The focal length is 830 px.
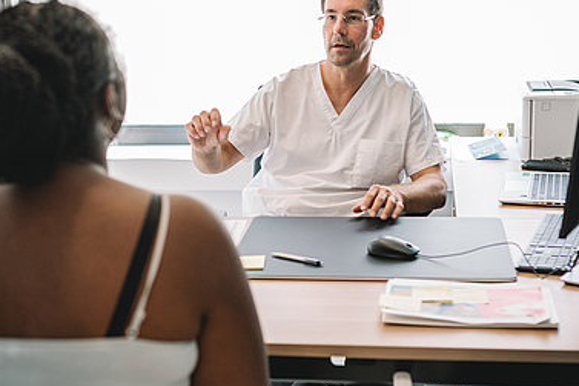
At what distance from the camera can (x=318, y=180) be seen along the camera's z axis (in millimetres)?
2581

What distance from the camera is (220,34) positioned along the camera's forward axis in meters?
3.53

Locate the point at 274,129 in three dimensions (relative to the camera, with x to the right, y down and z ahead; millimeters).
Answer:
(-48, -198, 2616)

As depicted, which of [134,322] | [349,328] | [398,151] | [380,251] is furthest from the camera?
[398,151]

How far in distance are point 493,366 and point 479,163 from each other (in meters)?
1.36

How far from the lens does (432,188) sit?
2475 millimetres

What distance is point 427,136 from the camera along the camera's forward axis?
2596 millimetres

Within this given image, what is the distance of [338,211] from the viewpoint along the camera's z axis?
8.27 feet

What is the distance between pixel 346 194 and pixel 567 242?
2.51ft

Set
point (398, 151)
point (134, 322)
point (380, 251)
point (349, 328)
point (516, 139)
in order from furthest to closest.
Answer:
point (516, 139) > point (398, 151) > point (380, 251) > point (349, 328) > point (134, 322)

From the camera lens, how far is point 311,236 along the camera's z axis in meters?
2.03

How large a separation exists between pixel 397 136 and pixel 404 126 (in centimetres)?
4

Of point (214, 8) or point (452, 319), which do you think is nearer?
point (452, 319)

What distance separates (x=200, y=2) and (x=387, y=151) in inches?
52.9

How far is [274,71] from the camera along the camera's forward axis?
11.7 feet

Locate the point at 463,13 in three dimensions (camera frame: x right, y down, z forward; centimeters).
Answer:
(71, -73, 338)

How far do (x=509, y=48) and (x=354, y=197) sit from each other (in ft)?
4.13

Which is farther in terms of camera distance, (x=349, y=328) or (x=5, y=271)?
(x=349, y=328)

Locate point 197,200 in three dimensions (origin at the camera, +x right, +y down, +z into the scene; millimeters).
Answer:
(-115, 10, 1035)

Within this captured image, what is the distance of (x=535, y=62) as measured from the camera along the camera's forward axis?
340 cm

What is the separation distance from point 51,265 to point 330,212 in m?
1.60

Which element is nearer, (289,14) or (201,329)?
(201,329)

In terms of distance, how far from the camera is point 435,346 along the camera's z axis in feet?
4.71
